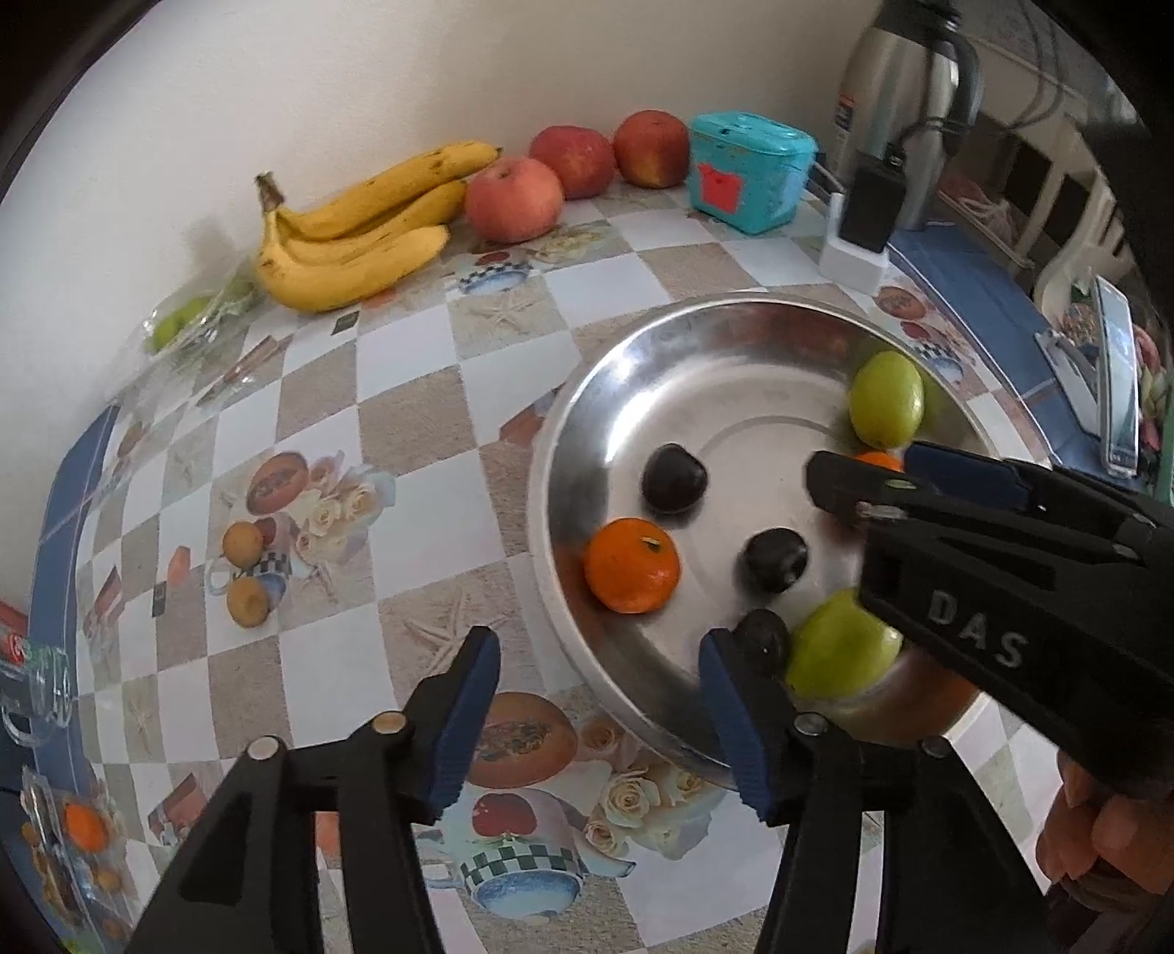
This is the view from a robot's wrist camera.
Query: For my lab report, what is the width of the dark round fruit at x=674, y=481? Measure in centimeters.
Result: 3 cm
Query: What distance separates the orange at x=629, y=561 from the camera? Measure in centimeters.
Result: 16 cm
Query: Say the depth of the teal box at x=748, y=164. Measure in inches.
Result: 9 in
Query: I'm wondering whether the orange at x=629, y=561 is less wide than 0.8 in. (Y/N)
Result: N
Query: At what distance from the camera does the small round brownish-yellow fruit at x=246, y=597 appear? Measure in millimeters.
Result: 176 mm
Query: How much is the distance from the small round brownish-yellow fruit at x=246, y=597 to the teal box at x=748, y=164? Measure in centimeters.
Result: 40 cm
